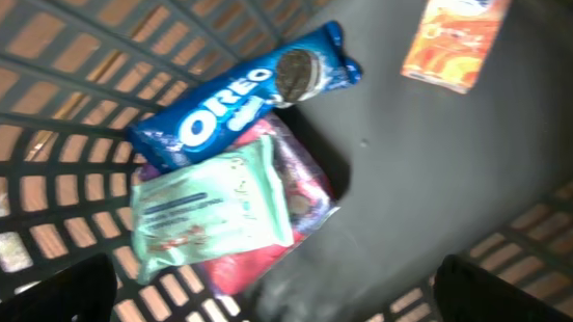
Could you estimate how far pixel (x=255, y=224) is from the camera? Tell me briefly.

Depth: 23.4 centimeters.

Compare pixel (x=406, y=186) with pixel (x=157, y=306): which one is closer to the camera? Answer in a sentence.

That's pixel (x=157, y=306).

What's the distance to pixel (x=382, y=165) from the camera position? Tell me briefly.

Approximately 29.4 centimeters.

